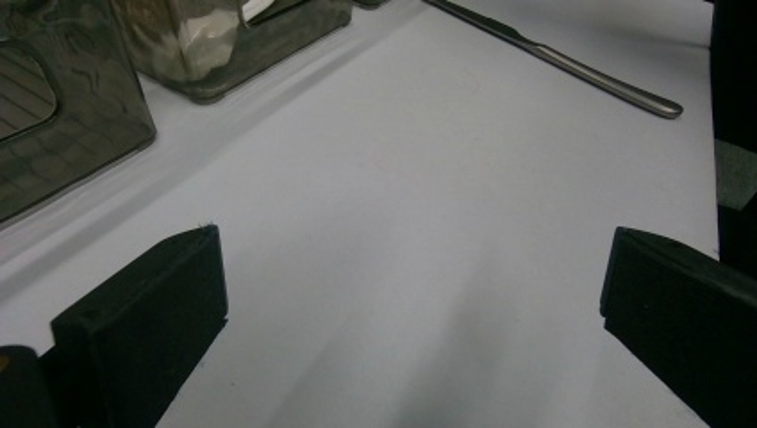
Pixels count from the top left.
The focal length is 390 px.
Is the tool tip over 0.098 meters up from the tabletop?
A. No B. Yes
A

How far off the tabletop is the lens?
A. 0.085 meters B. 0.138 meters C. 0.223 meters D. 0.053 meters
B

